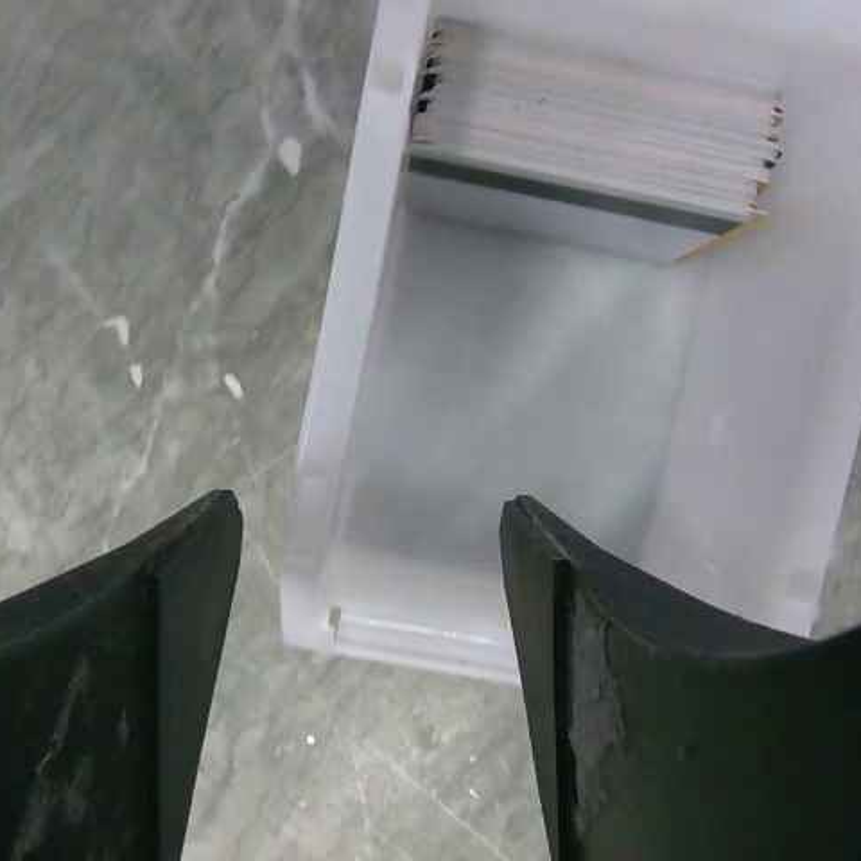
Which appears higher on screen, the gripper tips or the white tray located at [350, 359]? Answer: The white tray located at [350, 359] is higher in the picture.
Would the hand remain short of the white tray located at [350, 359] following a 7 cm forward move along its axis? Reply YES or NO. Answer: NO.
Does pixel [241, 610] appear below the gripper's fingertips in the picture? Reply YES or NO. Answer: YES.
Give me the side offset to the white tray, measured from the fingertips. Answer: Approximately 0.8 cm to the left.
